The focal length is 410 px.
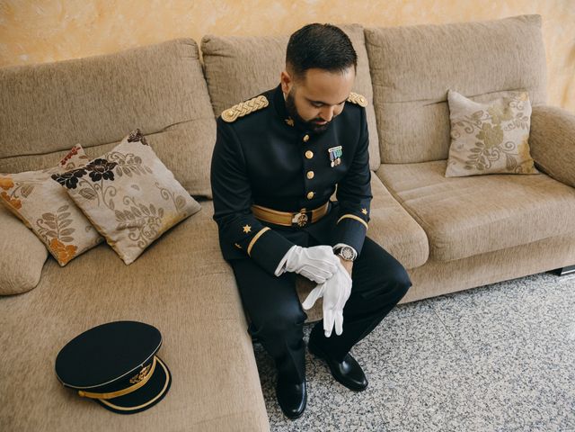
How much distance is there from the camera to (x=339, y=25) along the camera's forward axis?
1869mm

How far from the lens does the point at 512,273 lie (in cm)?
177

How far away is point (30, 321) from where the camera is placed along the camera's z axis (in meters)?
1.15

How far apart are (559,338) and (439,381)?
55cm

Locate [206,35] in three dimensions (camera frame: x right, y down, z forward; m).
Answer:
(-0.35, -0.78, 1.76)

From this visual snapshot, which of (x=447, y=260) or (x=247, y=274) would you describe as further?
(x=447, y=260)

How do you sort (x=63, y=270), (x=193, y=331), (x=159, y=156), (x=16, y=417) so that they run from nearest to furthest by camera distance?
(x=16, y=417), (x=193, y=331), (x=63, y=270), (x=159, y=156)

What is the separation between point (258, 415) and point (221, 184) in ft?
2.17

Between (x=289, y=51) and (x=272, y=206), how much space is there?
1.69ft

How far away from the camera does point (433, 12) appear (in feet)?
6.98

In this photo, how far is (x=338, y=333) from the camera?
48.3 inches

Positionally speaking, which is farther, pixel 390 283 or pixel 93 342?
pixel 390 283

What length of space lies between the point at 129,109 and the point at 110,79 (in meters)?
0.13

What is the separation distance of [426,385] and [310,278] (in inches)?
23.8

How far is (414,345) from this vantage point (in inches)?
62.1

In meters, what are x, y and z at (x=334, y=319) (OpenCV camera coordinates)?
(0.14, 0.32, 1.24)

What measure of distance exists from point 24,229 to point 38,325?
38 cm

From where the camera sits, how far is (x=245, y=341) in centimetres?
112

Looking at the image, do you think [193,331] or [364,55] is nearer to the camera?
[193,331]

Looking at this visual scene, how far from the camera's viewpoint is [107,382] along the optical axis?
34.9 inches

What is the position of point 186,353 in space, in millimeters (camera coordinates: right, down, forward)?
(-261, 354, 1050)

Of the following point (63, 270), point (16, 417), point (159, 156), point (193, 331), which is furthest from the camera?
point (159, 156)

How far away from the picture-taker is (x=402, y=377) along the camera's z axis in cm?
146
